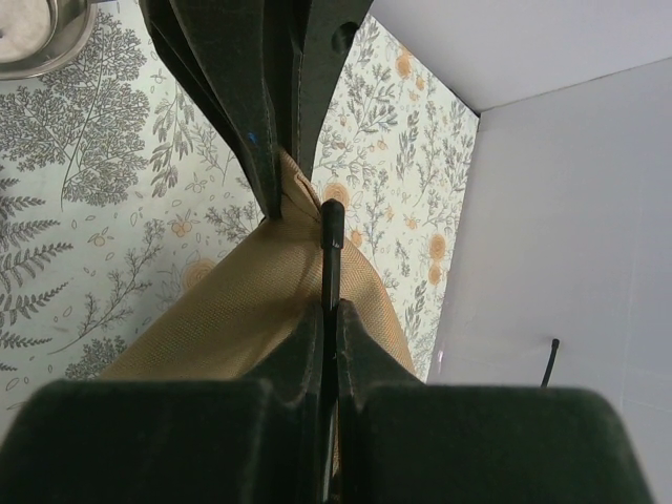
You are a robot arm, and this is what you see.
How far is point [654, 226] from me, looking through this camera? Tell me briefly.
Estimated at 46.1 cm.
Find how much deeper point [11, 394] is than point [252, 372] in this image. Answer in a sentence.
I'd say 20.9 cm.
Where along the depth axis is point [1, 226], counting from the camera? Tell me briefly.
Approximately 28.8 cm.
More than 61 cm between the camera and point [629, 307]? Write 1 for yes and 0 for no.
0
how far away is point [652, 272] from point [252, 372]
Tell me briefly.
Approximately 51.9 cm.
